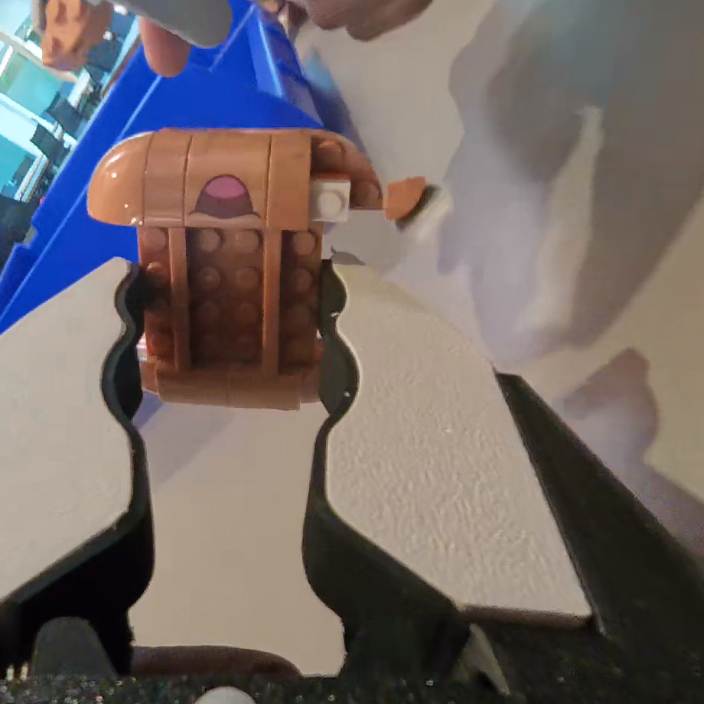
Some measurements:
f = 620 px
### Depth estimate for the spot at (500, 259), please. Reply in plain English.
The spot at (500, 259) sits 20 centimeters from the camera.

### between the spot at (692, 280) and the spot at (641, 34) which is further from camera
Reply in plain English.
In terms of distance to the camera, between the spot at (692, 280) and the spot at (641, 34) the larger belongs to the spot at (641, 34).

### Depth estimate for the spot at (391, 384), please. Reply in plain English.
The z-distance from the camera to the spot at (391, 384) is 9 centimeters.

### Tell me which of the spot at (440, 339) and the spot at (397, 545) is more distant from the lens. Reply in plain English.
Checking the spot at (440, 339) against the spot at (397, 545), the farther from the camera turns out to be the spot at (440, 339).

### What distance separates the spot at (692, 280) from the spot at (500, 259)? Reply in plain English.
From the spot at (692, 280) to the spot at (500, 259) it is 6 centimeters.

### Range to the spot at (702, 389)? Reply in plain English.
The camera sees the spot at (702, 389) at a depth of 15 centimeters.

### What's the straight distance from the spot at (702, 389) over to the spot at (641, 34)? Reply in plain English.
The estimated distance from the spot at (641, 34) to the spot at (702, 389) is 12 centimeters.

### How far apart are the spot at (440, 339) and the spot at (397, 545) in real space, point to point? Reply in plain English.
A straight line from the spot at (440, 339) to the spot at (397, 545) would be 4 centimeters long.

